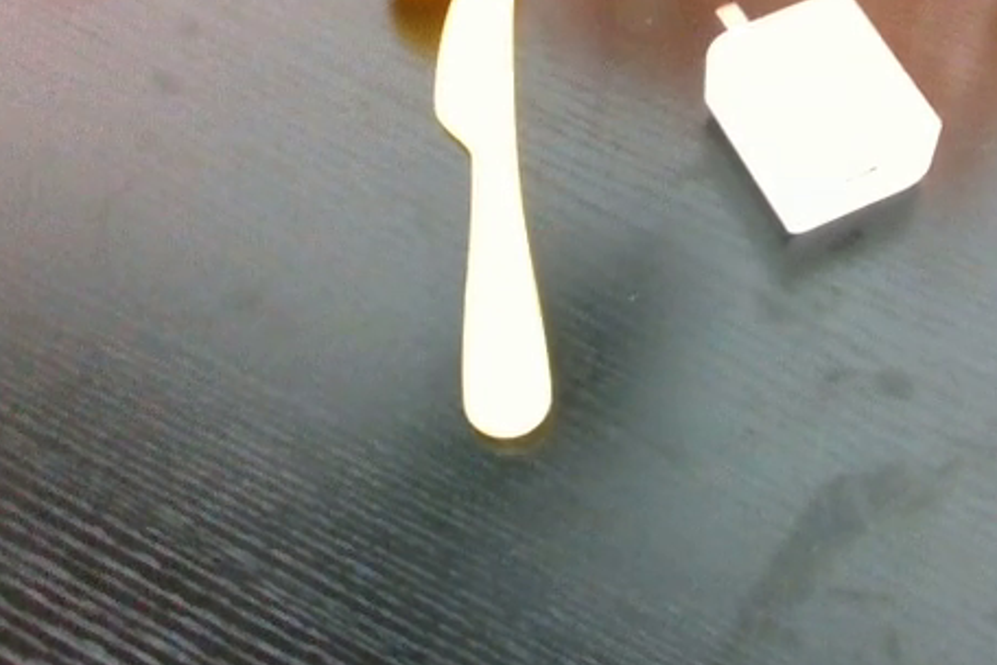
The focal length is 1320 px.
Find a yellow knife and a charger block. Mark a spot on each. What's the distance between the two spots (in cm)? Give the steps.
Yellow knife: pixel (490, 211), depth ~ 37.9 cm
Charger block: pixel (823, 110), depth ~ 36.5 cm
Gap across the image ~ 9.6 cm
Depth gap = 37.9 - 36.5 = 1.4 cm
Straight-line distance = sqrt(gap across the image**2 + depth gap**2) = sqrt(9.6**2 + 1.4**2) = 9.7 cm
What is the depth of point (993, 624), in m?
0.33
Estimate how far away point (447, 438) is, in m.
0.35
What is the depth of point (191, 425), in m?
0.35
